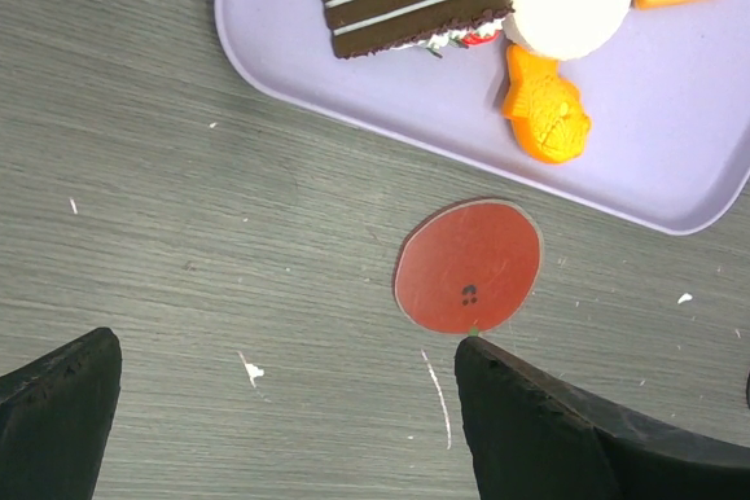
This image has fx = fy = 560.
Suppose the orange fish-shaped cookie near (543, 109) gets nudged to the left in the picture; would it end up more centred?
Yes.
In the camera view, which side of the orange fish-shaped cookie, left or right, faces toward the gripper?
Left.
